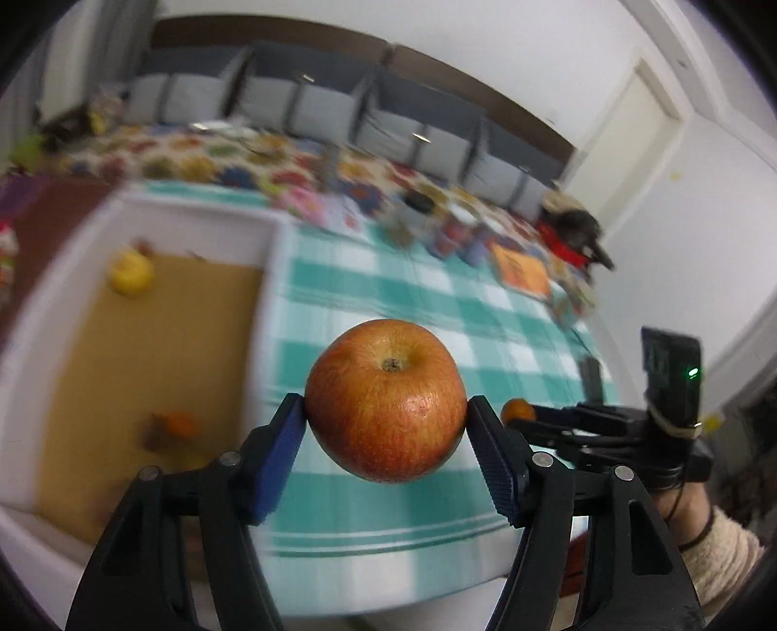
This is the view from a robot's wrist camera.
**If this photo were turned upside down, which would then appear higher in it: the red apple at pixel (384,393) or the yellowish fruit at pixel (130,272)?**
the red apple

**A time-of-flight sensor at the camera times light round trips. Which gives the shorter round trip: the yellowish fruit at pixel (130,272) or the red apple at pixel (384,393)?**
the red apple

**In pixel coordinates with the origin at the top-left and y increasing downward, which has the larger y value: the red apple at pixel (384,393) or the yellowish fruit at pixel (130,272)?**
the red apple

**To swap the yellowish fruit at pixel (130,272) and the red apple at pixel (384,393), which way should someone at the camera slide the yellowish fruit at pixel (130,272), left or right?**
right

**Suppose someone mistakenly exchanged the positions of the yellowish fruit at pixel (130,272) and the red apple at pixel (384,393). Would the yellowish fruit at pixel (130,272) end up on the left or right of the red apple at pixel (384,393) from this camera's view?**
right

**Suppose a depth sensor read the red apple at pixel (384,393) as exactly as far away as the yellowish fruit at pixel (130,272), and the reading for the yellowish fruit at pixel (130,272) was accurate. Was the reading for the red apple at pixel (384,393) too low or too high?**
too high

